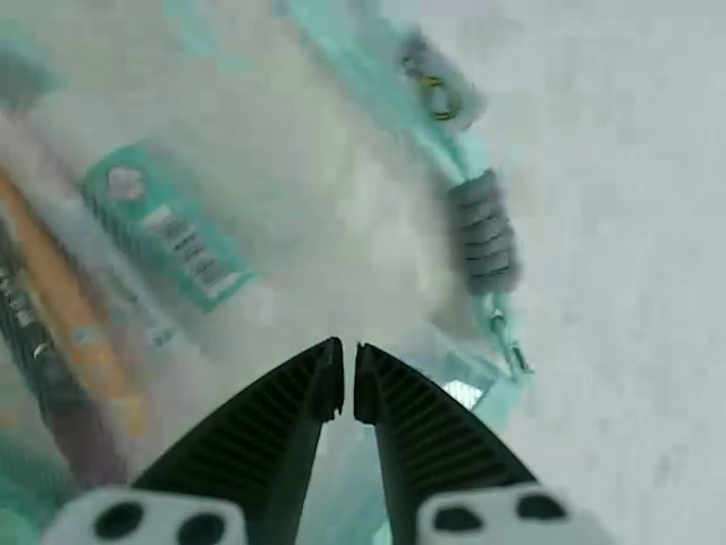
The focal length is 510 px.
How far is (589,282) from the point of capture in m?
0.203

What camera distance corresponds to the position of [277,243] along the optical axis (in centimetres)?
18.7

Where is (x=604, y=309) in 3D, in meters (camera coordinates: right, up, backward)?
(0.092, -0.015, -0.205)

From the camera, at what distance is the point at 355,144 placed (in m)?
0.190

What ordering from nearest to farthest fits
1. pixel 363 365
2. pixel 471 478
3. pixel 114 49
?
pixel 471 478, pixel 363 365, pixel 114 49

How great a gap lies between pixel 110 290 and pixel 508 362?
0.490 ft

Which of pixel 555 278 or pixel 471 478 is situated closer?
pixel 471 478

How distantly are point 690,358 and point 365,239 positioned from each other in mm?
147

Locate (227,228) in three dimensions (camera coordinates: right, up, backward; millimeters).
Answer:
(-52, 16, -183)

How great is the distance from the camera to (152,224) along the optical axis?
178mm

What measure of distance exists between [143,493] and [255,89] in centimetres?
14.5

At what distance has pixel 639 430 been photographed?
0.214 meters

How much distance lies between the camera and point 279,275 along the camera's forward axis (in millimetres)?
188

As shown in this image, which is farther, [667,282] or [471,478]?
[667,282]

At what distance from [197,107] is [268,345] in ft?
0.290

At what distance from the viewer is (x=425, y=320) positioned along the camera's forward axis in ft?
0.653

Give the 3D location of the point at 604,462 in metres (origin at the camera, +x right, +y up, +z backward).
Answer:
(0.096, -0.079, -0.213)

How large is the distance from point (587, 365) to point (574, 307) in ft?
0.080

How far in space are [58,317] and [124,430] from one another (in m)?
0.043

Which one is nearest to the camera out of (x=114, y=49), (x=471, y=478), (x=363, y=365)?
(x=471, y=478)

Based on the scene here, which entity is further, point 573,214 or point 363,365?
point 573,214

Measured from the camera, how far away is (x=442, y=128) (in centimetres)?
19.4

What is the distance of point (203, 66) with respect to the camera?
18.0 cm
